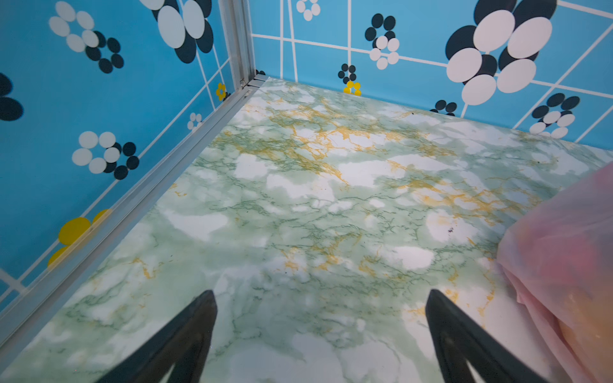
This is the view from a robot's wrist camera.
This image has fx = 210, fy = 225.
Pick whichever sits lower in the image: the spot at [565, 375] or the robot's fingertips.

The spot at [565, 375].

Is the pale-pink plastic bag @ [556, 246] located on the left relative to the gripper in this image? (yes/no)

No.

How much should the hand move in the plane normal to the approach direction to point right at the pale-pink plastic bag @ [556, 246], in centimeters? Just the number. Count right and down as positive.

[18.5, 3.0]

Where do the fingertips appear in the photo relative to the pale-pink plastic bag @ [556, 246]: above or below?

Below.

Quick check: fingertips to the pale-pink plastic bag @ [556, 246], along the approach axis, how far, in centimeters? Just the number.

6.3

